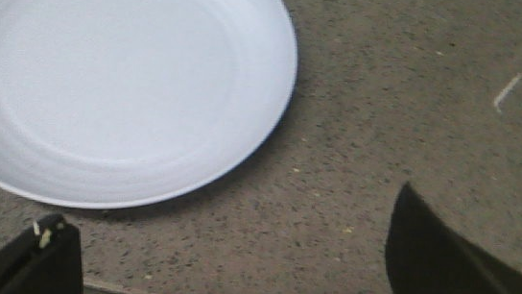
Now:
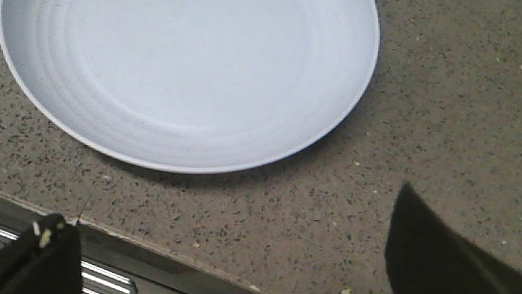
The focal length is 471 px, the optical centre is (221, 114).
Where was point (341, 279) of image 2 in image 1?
[295, 287]
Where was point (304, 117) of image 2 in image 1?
[239, 133]
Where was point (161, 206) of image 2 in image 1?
[109, 243]
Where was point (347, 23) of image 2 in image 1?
[268, 35]
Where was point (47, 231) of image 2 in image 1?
on the gripper
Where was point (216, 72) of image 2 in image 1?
[148, 101]
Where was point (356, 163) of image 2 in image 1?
[296, 170]
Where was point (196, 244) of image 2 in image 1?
[147, 276]
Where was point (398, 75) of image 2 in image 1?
[324, 77]
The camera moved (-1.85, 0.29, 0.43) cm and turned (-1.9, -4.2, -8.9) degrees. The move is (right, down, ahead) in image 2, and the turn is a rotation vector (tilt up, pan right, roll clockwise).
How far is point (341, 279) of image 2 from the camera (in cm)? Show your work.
In image 1: (295, 287)
Lens distortion: small
Without the rotation = (295, 287) rotated by (1.9, 4.2, 8.9) degrees = (303, 283)
Parallax in x = 303 - 341 = -38 px
Pixels from centre = 303 - 221 = 82 px
Depth = (focal length * move right - pixels from centre * move ahead) / parallax = (471 * (-1.85) - 82 * 0.43) / (-38) = (-871.35 - 35.26) / (-38) = -906.61 / (-38) = 23.9 cm
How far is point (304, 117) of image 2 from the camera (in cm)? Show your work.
In image 1: (239, 133)
Lens distortion: small
Without the rotation = (239, 133) rotated by (1.9, 4.2, 8.9) degrees = (272, 123)
Parallax in x = 272 - 304 = -32 px
Pixels from centre = 272 - 221 = 51 px
Depth = (focal length * move right - pixels from centre * move ahead) / parallax = (471 * (-1.85) - 51 * 0.43) / (-32) = (-871.35 - 21.93) / (-32) = -893.28 / (-32) = 27.9 cm
